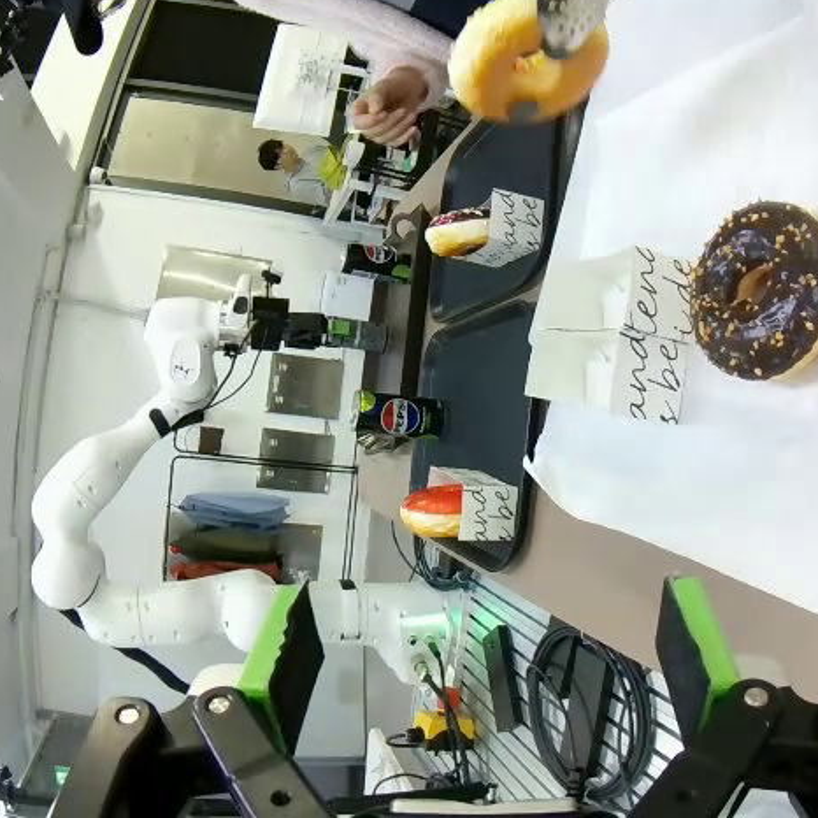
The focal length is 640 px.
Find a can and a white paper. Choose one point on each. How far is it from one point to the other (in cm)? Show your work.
Can: at (394, 415), depth ≈ 77.1 cm
White paper: at (515, 213), depth ≈ 59.1 cm
Difference in the image plane ≈ 23.8 cm
Depth difference = 77.1 - 59.1 = 18.0 cm
Distance = sqrt(difference in the image plane^2 + depth difference^2) = sqrt(23.8^2 + 18.0^2) = 29.8 cm
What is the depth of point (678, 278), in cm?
37.7
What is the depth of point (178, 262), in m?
2.895
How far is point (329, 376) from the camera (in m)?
3.099
